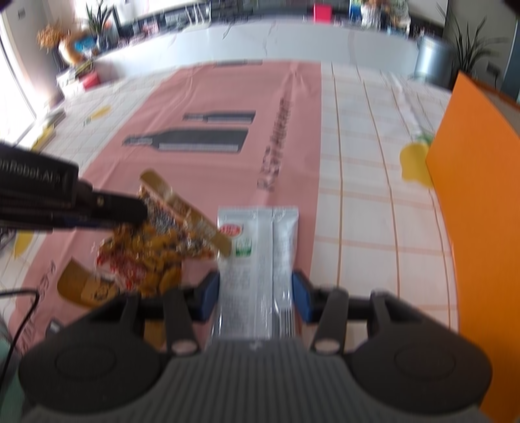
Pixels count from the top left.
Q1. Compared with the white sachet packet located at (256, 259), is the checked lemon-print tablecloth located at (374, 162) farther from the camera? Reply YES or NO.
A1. YES

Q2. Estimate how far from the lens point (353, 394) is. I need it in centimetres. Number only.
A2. 3.9

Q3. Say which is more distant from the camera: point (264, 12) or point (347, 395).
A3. point (264, 12)

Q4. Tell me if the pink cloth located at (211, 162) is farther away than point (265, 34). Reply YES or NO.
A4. NO

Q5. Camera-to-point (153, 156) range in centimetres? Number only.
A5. 26.3

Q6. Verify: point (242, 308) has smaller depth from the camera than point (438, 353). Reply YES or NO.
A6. NO

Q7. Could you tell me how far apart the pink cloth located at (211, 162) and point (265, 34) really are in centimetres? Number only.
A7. 150.0

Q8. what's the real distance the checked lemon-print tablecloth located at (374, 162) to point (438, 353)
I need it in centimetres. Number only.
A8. 22.3

